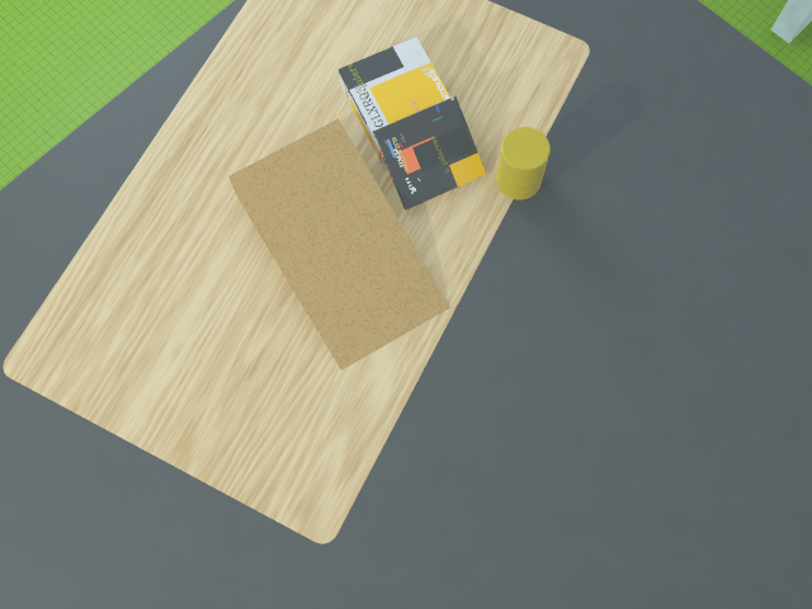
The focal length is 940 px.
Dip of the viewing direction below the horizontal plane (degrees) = 71°
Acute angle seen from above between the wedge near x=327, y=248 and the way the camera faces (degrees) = 30°
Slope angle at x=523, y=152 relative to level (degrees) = 0°
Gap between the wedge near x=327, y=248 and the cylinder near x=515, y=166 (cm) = 11 centimeters
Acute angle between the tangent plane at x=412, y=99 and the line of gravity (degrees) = 90°
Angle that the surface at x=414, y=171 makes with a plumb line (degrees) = 61°
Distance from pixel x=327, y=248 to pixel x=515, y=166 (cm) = 19 centimeters
